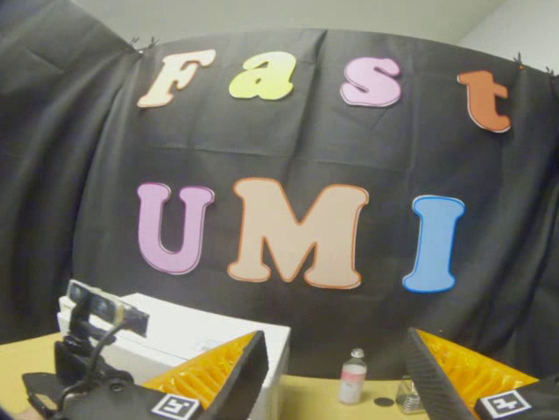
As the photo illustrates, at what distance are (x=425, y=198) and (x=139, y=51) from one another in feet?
4.368

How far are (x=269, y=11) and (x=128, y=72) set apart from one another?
2.093 ft

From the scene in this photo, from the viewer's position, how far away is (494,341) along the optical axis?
0.580 metres

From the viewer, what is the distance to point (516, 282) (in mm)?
572

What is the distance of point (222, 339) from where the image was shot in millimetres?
465

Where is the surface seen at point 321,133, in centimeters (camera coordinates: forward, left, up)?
(74.4, -11.1, 24.1)

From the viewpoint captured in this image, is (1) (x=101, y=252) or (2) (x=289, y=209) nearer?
(2) (x=289, y=209)

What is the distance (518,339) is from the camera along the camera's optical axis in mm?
543

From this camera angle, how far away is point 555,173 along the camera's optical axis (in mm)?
537

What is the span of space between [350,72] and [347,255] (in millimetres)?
612

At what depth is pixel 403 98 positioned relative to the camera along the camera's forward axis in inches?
27.82

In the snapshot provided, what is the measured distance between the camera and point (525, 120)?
58.2 centimetres

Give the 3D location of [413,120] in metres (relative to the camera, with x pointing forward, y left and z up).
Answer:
(0.690, -0.366, 0.291)

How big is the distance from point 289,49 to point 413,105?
466 mm

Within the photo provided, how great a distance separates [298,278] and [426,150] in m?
0.522

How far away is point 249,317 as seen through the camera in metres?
0.729

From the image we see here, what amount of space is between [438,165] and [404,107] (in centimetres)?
21.9

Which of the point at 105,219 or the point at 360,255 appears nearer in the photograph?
the point at 360,255

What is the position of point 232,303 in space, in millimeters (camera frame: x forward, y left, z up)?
(740, 139, -291)

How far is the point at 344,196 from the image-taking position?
0.710 m

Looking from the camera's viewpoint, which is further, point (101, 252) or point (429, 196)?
point (101, 252)
